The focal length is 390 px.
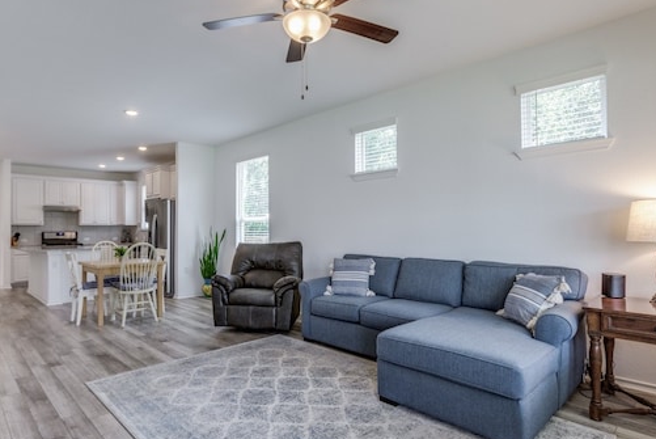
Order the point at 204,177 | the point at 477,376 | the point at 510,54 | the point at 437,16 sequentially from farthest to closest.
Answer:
the point at 204,177, the point at 510,54, the point at 437,16, the point at 477,376

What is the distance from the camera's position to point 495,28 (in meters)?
3.06

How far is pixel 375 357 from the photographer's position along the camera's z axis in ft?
11.4

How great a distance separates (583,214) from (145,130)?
5318 millimetres

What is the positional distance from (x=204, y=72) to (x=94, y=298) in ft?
12.3

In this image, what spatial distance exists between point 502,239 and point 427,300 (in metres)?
0.85

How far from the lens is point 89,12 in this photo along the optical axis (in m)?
2.50

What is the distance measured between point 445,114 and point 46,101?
434 centimetres

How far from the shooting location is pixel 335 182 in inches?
190

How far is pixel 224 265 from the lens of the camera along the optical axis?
6.43 meters

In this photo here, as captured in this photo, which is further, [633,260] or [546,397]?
[633,260]

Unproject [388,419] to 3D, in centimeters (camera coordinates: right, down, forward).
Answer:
(37, 125, 245)

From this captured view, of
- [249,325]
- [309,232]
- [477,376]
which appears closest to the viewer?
[477,376]

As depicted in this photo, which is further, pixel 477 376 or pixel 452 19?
pixel 452 19

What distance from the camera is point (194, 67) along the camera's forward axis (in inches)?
135

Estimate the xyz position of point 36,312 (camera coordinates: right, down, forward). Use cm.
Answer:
(-419, 133, 514)

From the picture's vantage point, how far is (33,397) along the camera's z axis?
2564mm

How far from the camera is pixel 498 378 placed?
7.07ft

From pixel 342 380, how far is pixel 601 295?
195 cm

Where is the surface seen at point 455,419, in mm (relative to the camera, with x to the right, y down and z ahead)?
(739, 1185, 2349)

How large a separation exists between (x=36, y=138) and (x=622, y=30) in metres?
7.20

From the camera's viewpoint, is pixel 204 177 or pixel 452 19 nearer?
pixel 452 19

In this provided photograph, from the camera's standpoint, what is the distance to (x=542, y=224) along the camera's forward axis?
11.0 ft
